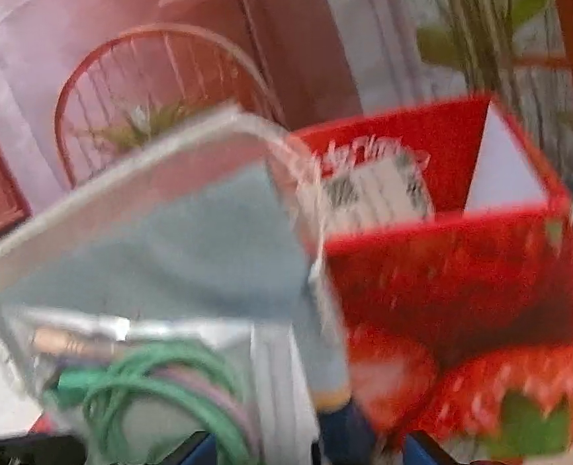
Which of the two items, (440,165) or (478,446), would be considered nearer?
(478,446)

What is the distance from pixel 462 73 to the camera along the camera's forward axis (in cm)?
59.9

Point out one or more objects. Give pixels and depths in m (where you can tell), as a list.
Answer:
- box (464, 284): 0.171 m
- pouch (173, 271)

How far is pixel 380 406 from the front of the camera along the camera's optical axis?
20.7 cm

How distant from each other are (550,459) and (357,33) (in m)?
0.564

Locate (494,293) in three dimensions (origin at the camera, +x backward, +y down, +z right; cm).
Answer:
(-16.9, 2.0, 7.6)

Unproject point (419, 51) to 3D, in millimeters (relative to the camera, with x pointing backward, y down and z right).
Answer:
(-604, -243, 169)

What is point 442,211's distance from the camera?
1.292 ft

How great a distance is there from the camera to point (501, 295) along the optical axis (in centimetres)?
16.9

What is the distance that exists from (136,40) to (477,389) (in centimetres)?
69.9

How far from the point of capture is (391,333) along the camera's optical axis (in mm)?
189

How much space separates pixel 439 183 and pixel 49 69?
69.4cm

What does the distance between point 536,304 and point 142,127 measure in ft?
2.318

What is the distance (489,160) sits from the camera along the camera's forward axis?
32.3cm

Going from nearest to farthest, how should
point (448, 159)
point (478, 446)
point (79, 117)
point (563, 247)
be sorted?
point (563, 247), point (478, 446), point (448, 159), point (79, 117)

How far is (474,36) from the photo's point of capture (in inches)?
22.50

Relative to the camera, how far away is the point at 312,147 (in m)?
0.404

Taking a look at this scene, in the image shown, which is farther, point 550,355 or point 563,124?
point 563,124
